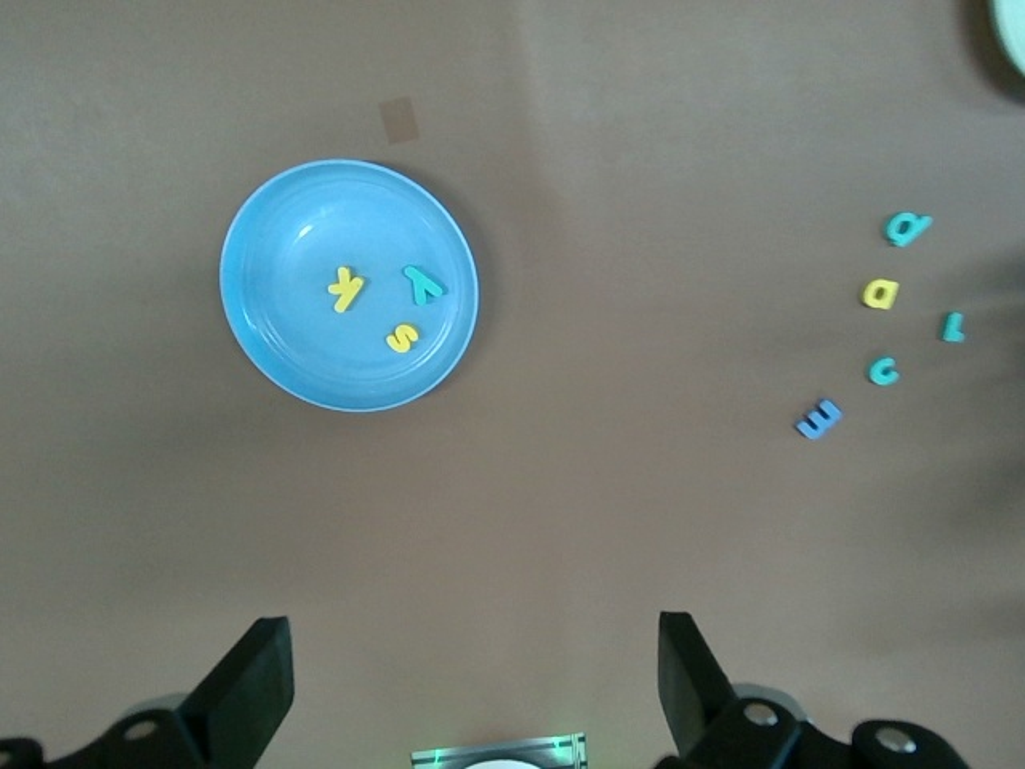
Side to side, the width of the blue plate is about 196 mm.
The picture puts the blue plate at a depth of 496 mm.
